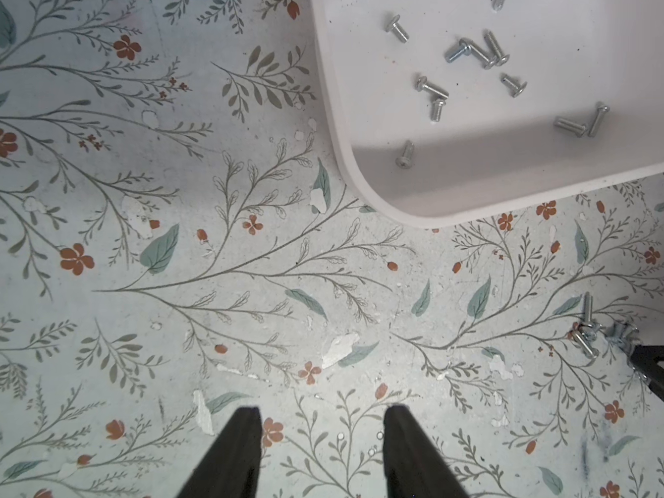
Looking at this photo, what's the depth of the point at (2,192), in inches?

Approx. 7.8in.

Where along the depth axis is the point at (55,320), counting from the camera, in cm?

Approx. 20.7cm.

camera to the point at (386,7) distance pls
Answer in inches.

Approx. 8.8in.

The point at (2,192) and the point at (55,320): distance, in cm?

Approx. 7.9cm.

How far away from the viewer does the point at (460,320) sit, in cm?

Approx. 25.2cm.

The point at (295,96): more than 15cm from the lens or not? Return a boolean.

True

